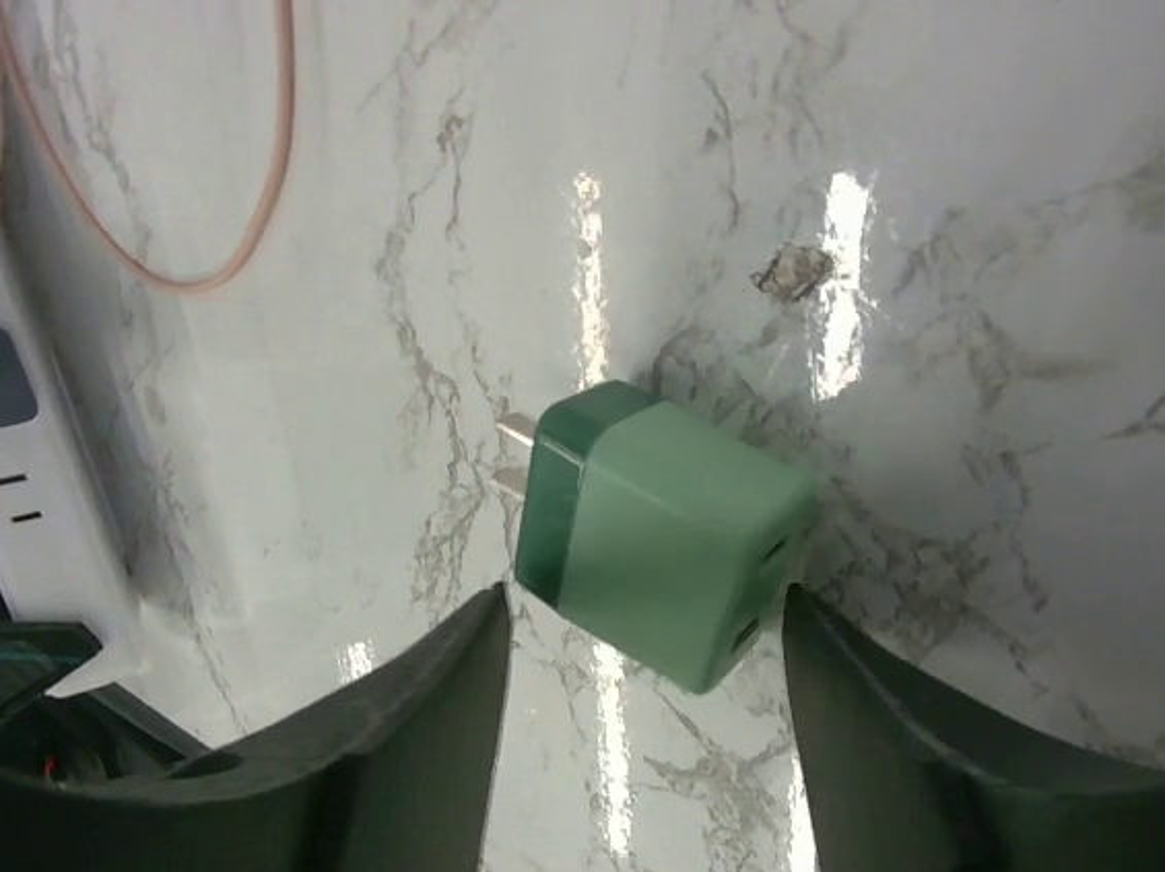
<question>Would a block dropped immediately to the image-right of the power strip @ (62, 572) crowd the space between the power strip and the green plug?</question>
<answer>yes</answer>
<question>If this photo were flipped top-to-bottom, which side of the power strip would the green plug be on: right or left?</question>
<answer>right</answer>
